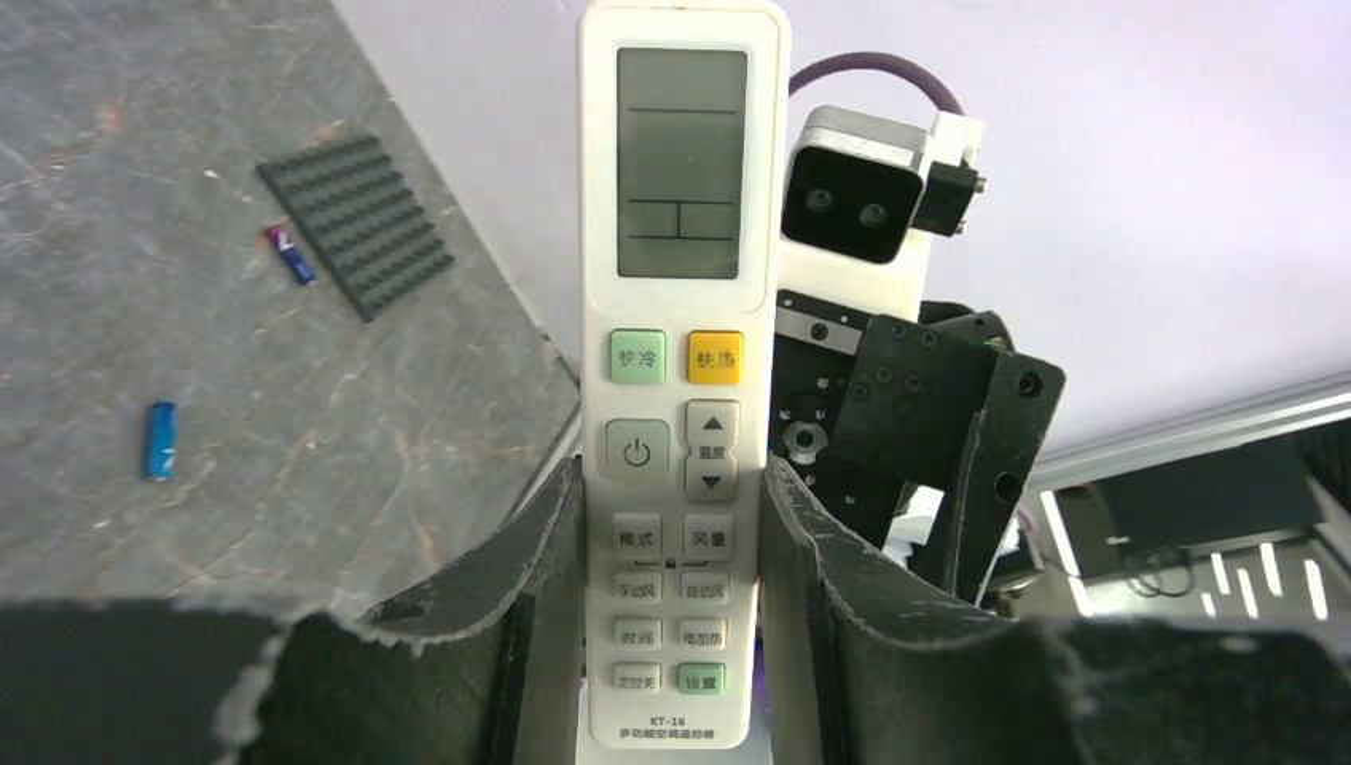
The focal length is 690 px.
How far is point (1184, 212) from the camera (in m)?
0.617
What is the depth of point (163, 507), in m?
0.353
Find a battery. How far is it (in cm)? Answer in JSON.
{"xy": [161, 418], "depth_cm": 35.9}
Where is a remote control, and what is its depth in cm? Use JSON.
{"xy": [682, 67], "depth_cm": 11.1}
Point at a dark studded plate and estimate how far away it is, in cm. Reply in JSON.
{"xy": [340, 190], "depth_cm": 52.6}
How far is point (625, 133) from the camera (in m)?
0.114
